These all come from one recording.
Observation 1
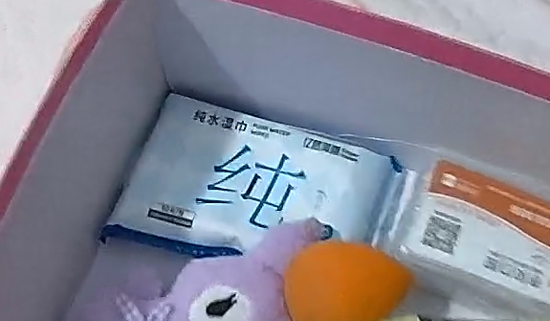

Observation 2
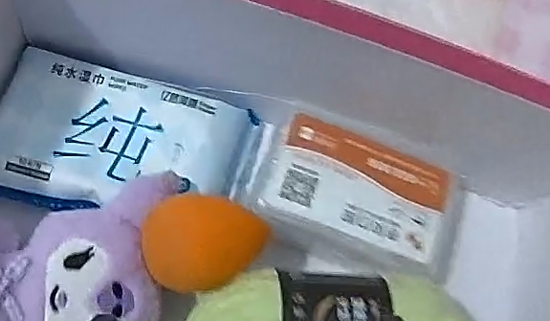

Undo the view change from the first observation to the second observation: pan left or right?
Left.
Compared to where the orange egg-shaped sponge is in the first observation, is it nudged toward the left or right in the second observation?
Left.
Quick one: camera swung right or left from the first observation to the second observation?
Right.
